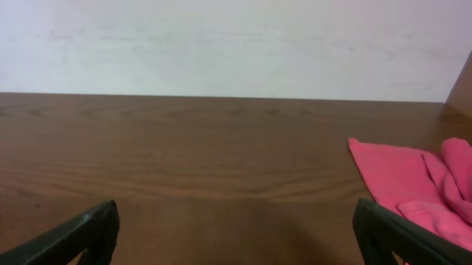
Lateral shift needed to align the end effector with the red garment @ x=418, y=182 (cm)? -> Close to 26.7 centimeters to the right.
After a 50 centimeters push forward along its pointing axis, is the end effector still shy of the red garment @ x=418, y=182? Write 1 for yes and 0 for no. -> 0
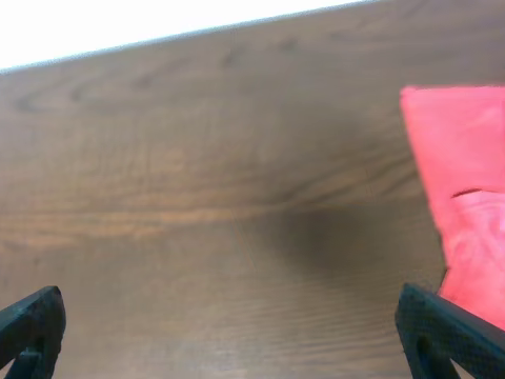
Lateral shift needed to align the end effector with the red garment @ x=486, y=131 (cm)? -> Close to 28.9 centimeters to the right.
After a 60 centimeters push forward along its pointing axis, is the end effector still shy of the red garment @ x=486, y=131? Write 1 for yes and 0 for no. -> 0
